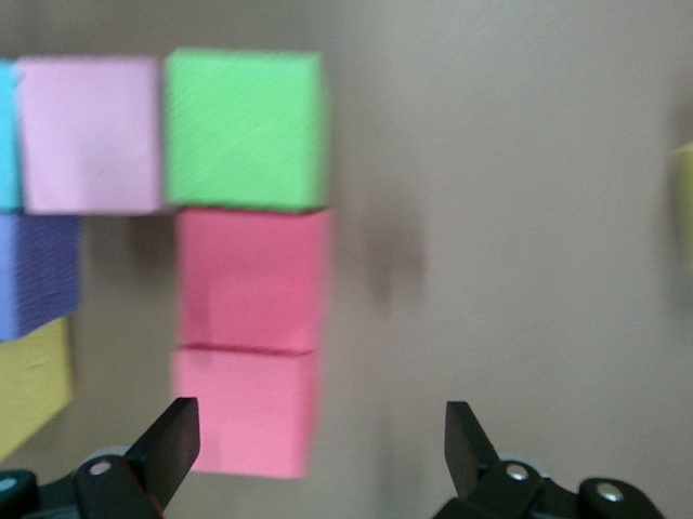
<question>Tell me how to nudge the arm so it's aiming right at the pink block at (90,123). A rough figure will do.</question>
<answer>left 4 inches, up 5 inches</answer>
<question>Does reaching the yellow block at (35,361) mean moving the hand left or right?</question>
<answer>left</answer>
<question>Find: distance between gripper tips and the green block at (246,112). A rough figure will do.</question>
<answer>5 inches</answer>
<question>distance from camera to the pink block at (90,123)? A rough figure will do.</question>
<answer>7 inches</answer>
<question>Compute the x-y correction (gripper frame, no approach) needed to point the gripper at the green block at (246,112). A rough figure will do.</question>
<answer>left 1 inch, up 5 inches</answer>
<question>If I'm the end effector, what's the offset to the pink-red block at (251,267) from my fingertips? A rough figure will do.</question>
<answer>left 1 inch, up 2 inches, forward 1 inch</answer>
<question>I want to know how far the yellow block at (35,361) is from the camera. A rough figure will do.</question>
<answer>9 inches</answer>
